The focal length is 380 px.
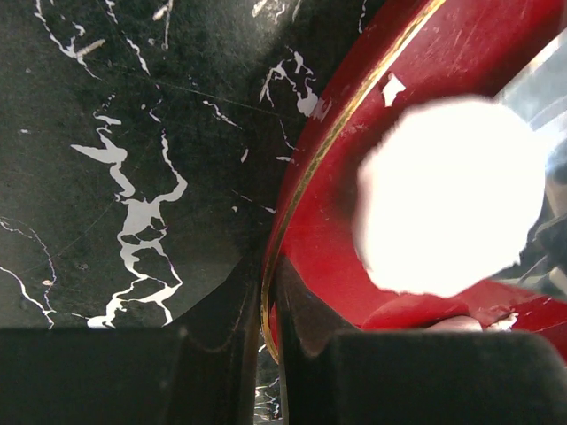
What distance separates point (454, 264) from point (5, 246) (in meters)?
0.14

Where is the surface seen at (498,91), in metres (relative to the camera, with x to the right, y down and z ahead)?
(0.060, -0.034, 0.108)

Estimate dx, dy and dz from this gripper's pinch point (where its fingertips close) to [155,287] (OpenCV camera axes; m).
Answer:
(-0.044, 0.011, 0.001)

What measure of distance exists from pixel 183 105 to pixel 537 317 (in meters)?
0.25

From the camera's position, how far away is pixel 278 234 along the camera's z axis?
112 mm

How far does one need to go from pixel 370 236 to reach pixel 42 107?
0.307ft

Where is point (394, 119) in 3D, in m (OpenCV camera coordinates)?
(0.031, -0.026, 0.109)

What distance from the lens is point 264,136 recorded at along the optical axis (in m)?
0.11

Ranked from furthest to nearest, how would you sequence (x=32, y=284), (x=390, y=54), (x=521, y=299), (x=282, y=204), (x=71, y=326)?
(x=521, y=299) → (x=71, y=326) → (x=32, y=284) → (x=282, y=204) → (x=390, y=54)

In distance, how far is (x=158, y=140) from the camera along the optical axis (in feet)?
0.34

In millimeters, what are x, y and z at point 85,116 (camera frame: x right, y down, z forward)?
(-50, -24, 94)

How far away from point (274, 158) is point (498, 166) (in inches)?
2.48

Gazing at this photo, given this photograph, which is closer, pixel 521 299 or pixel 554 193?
pixel 554 193

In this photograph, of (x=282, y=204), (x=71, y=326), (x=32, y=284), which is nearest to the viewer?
(x=282, y=204)

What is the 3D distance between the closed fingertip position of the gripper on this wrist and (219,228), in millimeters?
26

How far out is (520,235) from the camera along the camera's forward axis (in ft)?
0.39

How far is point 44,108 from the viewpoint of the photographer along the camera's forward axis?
9.1 centimetres

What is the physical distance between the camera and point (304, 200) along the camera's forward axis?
123 mm

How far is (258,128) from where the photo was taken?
0.353 feet

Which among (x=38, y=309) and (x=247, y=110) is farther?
(x=38, y=309)

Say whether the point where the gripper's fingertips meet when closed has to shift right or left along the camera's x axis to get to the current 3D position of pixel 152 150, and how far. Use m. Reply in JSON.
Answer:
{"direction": "left", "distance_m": 0.030}

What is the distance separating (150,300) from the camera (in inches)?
6.13

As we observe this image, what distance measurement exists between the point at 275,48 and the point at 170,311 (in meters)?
0.12

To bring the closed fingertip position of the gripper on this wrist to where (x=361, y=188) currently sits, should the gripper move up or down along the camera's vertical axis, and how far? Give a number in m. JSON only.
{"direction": "up", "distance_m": 0.026}

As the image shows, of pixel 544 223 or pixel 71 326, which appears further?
pixel 71 326

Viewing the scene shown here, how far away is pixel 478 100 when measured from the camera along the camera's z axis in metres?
0.10

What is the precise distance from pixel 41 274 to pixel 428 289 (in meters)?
0.13
